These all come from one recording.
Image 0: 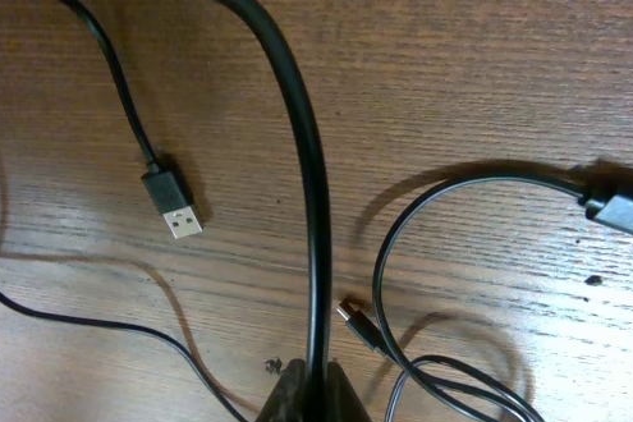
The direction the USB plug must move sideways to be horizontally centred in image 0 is right.
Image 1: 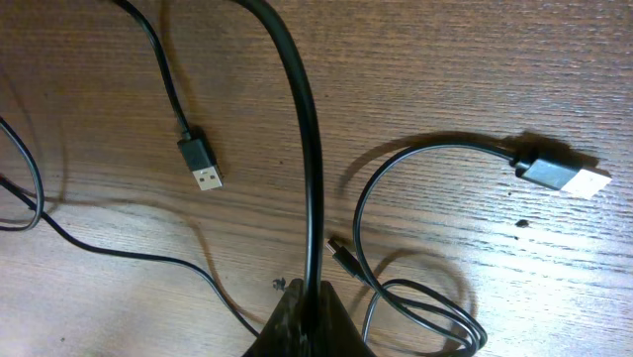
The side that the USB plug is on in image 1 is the left.
